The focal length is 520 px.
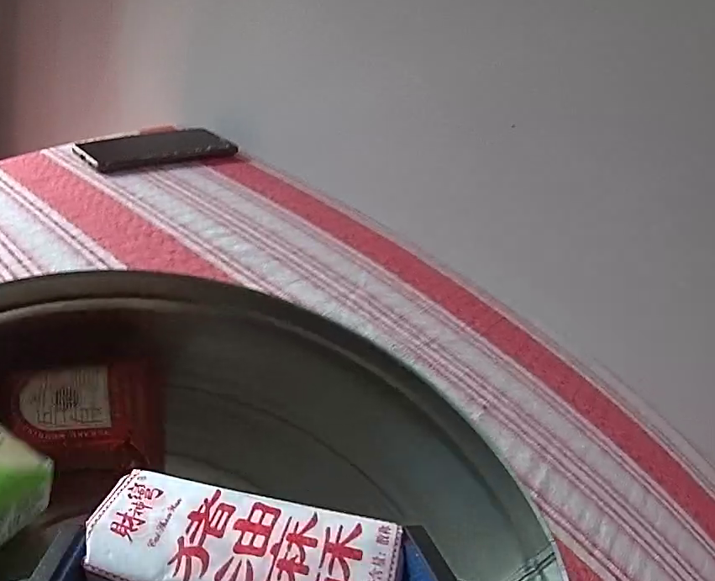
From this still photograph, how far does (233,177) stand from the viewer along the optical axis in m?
0.46

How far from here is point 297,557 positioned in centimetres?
8.9

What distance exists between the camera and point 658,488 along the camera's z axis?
292 millimetres

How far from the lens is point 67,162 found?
0.41 m

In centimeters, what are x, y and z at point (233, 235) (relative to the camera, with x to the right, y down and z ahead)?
(-8.8, -4.1, 36.5)

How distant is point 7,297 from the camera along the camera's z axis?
0.16 metres

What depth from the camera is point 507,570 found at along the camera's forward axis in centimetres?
15.3

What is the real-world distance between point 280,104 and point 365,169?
0.369ft

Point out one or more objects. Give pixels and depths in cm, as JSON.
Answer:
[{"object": "white packet", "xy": [243, 562], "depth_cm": 8.6}, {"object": "tin", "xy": [528, 534], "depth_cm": 15.1}]

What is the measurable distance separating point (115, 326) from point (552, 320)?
0.35 metres

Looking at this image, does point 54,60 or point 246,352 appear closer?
point 246,352

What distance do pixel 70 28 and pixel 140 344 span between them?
0.66 meters

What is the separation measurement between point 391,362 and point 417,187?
0.29 m

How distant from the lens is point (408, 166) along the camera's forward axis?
0.45 meters

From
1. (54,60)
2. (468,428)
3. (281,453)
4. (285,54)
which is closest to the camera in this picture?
(468,428)

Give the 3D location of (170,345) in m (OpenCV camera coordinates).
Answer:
(-0.075, 0.021, 0.197)

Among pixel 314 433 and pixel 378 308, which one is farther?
pixel 378 308

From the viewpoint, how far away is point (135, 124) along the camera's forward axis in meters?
0.61
